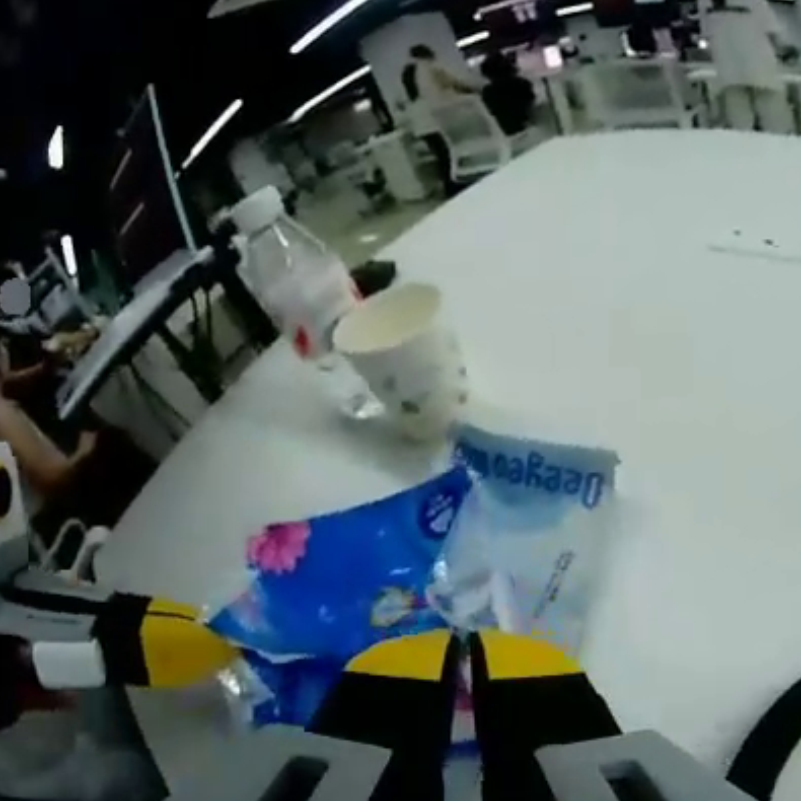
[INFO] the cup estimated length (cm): 9
